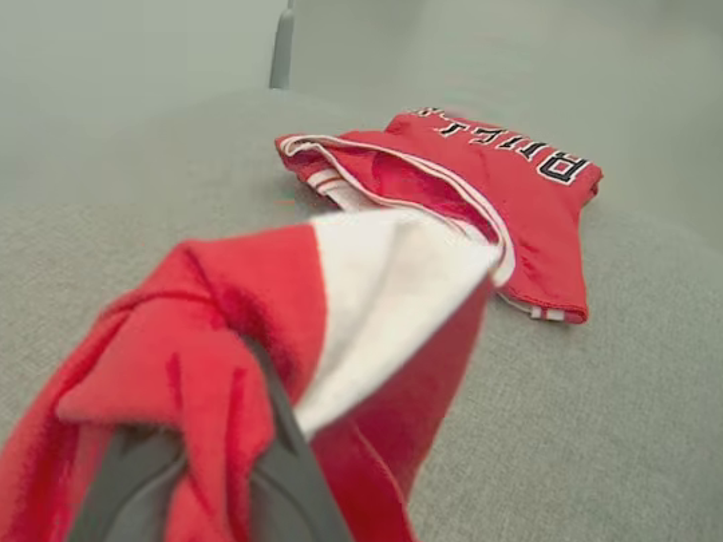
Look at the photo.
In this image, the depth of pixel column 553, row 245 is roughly 413 mm.
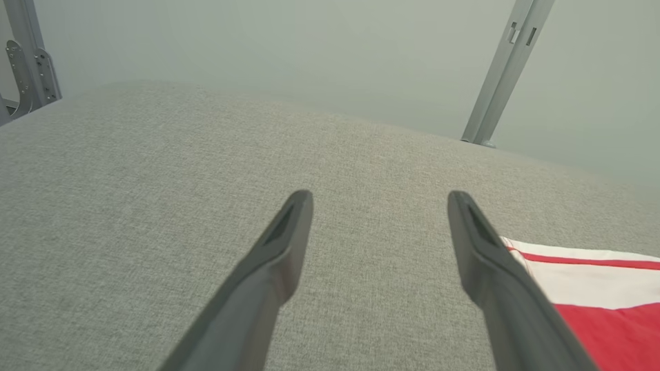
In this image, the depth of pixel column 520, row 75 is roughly 609 mm.
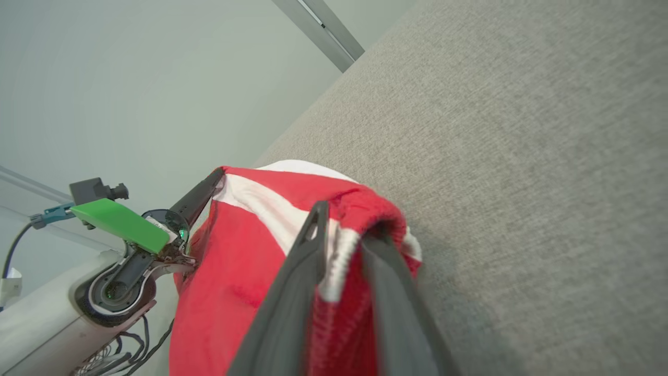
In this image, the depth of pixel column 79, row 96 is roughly 579 mm.
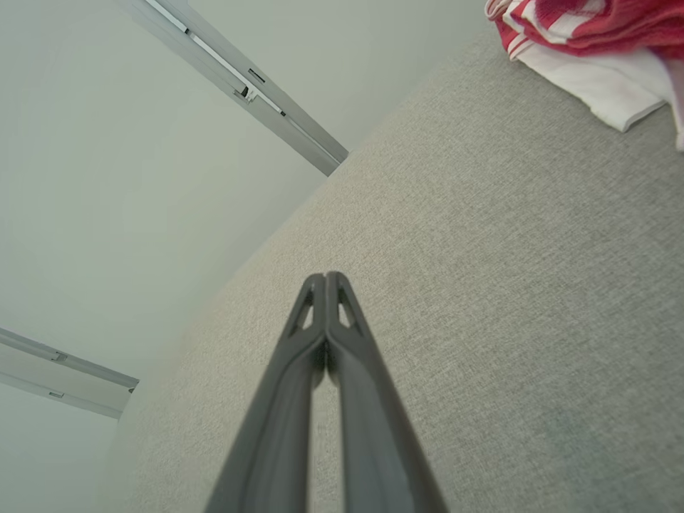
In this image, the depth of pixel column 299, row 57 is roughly 586 mm.
